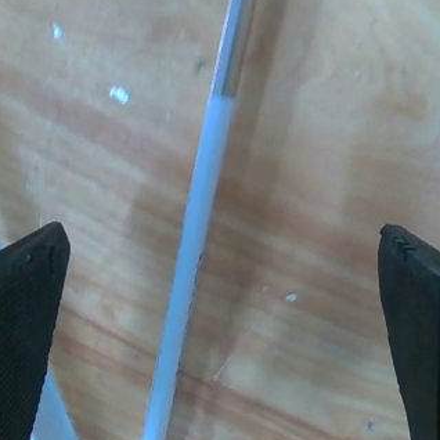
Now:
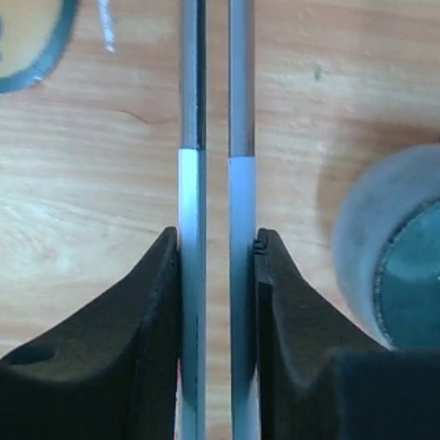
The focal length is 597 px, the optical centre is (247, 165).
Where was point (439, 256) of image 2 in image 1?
out of view
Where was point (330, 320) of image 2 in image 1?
on the gripper
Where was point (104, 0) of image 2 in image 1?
out of view
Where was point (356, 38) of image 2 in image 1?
out of view
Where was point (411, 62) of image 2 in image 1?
out of view
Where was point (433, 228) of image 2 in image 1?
out of view
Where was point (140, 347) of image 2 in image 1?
on the gripper
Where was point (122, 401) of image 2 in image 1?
on the gripper
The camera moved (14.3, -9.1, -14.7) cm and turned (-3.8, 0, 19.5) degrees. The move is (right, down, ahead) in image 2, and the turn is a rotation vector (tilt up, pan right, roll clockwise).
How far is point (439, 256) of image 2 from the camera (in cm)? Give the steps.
Same point in image 1: out of view, so can't triangulate
Depth by eye ≈ 30.9 cm
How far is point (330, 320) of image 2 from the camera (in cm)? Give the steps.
Same point in image 1: it moves with the camera, so can't triangulate
Depth by eye ≈ 8.8 cm
